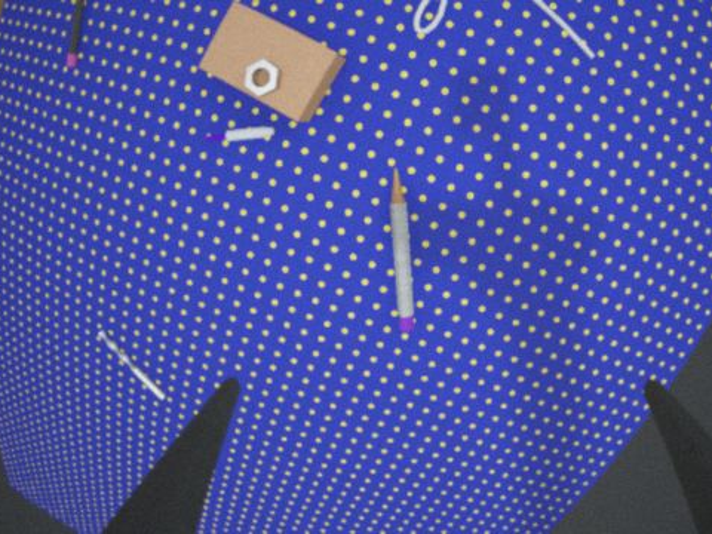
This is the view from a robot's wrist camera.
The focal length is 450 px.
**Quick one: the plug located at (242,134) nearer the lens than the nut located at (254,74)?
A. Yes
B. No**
B. No

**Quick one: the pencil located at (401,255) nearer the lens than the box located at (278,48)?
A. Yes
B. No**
B. No

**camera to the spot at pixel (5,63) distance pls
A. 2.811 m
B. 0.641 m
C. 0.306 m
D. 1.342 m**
C. 0.306 m

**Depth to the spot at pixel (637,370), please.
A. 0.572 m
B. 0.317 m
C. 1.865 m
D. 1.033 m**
B. 0.317 m

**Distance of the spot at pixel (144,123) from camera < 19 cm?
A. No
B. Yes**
A. No

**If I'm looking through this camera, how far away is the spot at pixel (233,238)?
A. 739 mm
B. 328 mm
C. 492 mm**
B. 328 mm

